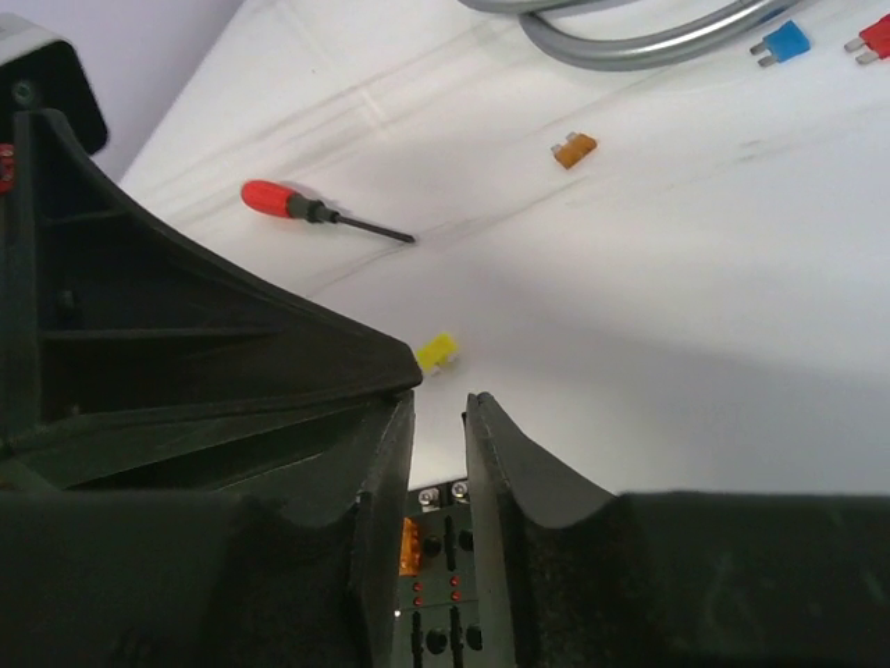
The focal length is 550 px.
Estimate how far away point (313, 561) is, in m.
0.046
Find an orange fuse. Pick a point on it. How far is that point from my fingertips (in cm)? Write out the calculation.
Where the fingertips would meet: at (428, 404), depth ≈ 14.9 cm
Orange fuse: at (575, 148), depth ≈ 27.4 cm
Ahead = object depth - fingertip depth = 27.4 - 14.9 = 12.5 cm
Right of the fingertips ≈ 6.9 cm
Down from the fingertips ≈ -11.3 cm
Distance = √(ahead² + right² + down²) = √(12.5² + 6.9² + (-11.3)²) = 18.2 cm
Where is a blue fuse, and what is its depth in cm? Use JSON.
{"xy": [786, 42], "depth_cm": 24.0}
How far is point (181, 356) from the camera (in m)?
0.125
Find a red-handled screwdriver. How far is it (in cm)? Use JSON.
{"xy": [320, 212], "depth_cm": 34.9}
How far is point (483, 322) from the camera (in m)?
0.258
